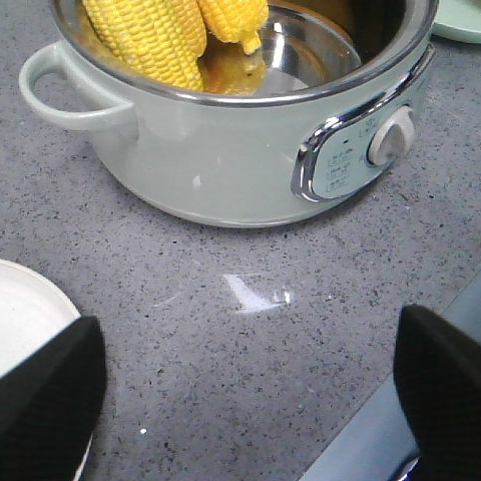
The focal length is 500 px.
Prompt: Is the gripper pointing at the corn at pixel (234, 20) tightly enough, meaning within 5 cm? Reply YES or NO.
Response: NO.

